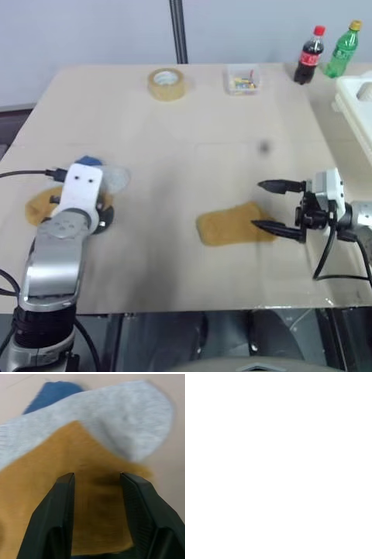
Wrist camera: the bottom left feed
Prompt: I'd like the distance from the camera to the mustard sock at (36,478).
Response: 12.8 cm.

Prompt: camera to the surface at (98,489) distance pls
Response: 10.7 cm.

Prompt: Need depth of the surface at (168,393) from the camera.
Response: 13.5 cm.

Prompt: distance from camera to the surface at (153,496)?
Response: 7.2 cm.

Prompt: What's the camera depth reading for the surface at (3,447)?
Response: 15.6 cm.

